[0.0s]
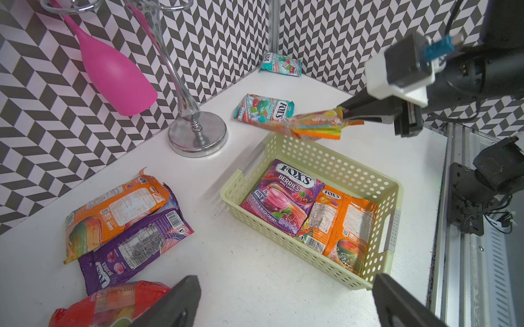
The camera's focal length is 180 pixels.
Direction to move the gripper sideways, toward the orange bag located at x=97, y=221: left.
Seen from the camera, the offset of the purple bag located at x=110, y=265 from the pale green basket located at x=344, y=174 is 0.425 m left, 0.140 m down and 0.100 m back.
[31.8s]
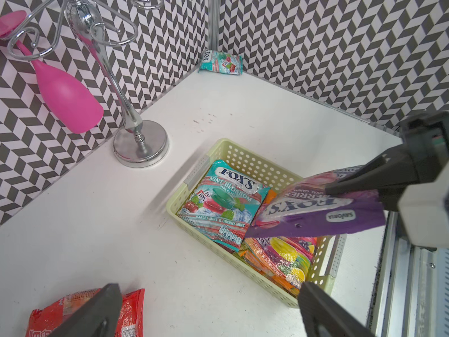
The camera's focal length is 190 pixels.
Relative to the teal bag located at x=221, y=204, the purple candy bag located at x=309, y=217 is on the right in the image.
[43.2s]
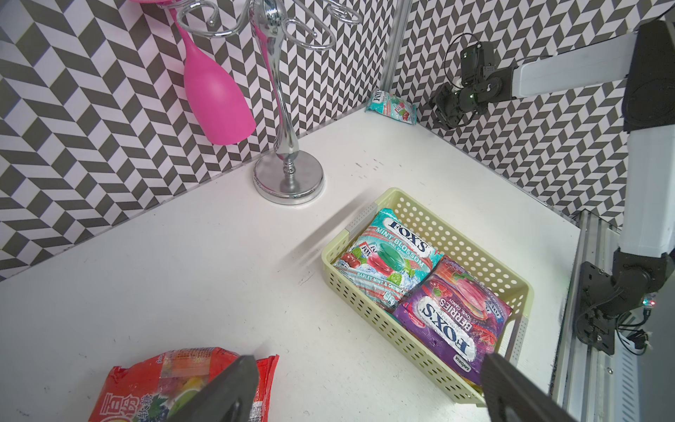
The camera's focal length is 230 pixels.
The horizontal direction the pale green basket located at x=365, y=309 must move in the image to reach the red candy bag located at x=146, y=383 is left.
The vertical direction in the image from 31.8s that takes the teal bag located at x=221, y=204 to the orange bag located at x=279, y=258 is down.
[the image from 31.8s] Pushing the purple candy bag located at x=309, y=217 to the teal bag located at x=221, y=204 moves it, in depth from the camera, farther
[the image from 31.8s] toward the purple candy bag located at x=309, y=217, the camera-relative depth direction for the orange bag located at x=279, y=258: closer
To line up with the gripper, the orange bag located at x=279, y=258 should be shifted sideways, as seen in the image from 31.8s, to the left.
